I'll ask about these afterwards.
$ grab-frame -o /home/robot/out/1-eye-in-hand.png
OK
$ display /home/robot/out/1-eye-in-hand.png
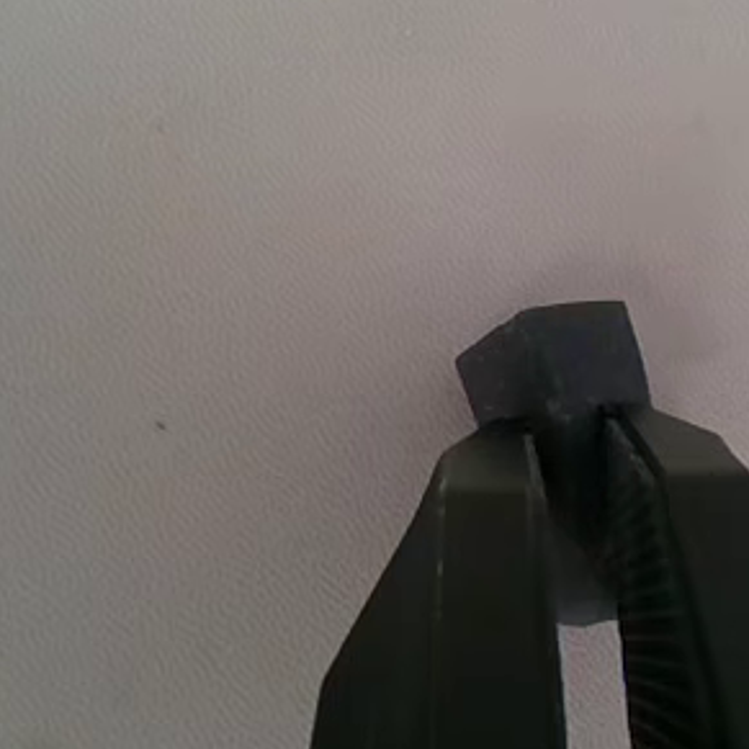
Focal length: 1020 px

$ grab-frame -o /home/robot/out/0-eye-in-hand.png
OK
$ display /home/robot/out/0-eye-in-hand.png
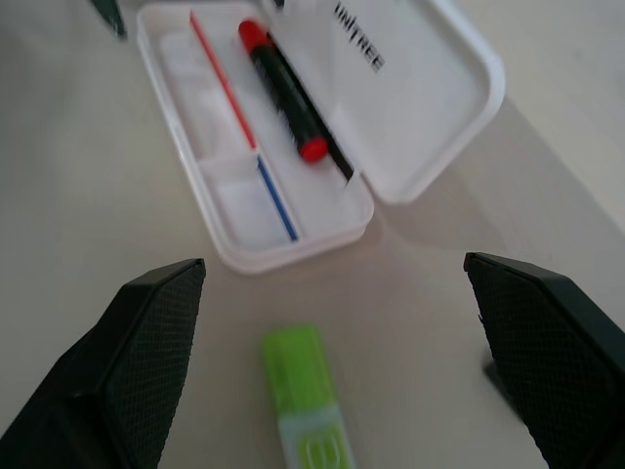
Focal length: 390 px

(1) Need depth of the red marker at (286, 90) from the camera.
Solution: around 24.2 centimeters
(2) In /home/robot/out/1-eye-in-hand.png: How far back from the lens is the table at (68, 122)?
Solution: around 10.8 centimeters
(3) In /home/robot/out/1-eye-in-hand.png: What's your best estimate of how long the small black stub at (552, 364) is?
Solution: around 1.9 centimeters
